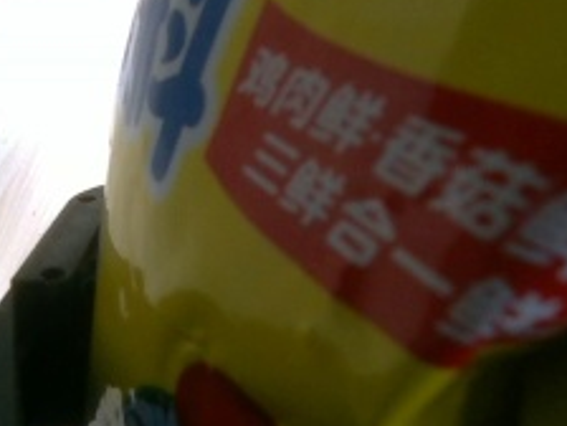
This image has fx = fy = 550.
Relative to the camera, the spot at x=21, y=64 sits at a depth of 0.217 meters.
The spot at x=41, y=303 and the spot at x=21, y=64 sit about 0.172 meters from each other.
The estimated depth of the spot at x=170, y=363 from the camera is 0.068 meters.
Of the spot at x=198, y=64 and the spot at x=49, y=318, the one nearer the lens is the spot at x=198, y=64.
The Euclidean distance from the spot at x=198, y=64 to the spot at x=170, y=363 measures 0.037 meters.
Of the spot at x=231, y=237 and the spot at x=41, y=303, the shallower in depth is the spot at x=231, y=237.
